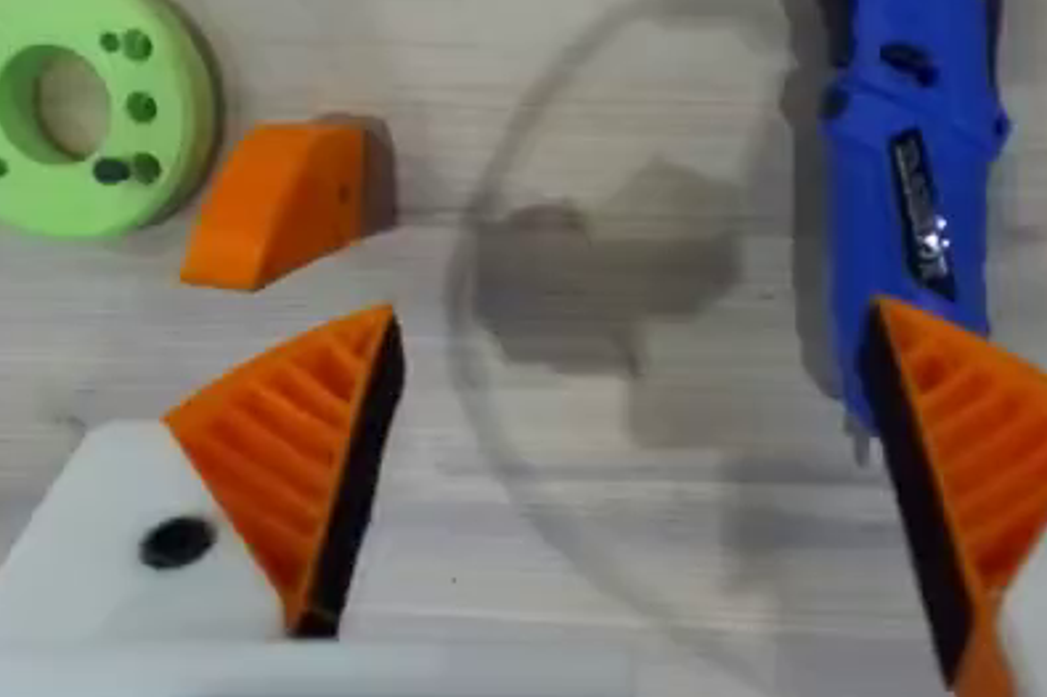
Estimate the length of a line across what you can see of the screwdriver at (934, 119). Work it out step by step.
True size ~ 5.3 cm
Endpoints: (823, 124), (1006, 117)
Size in the image = sqrt((1006 - 823)**2 + (124 - 117)**2) = 183 px
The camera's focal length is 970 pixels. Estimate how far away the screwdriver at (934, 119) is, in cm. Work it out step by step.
Distance = focal length * true size / size in the image = 970 * 5.3 / 183 = 28.1 cm
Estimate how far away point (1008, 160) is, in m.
0.317
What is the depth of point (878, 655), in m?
0.354
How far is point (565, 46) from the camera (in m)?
0.317
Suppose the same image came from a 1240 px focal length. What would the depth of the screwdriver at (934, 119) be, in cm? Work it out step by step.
Distance = focal length * true size / size in the image = 1240 * 5.3 / 183 = 35.9 cm
